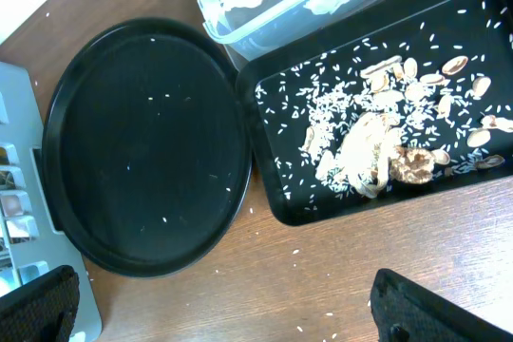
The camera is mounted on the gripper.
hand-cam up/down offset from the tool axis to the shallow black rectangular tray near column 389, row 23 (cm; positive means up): +8
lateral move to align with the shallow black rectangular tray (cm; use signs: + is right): +17
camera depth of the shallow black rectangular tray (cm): 32
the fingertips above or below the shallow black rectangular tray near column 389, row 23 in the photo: below
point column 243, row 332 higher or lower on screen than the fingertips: lower
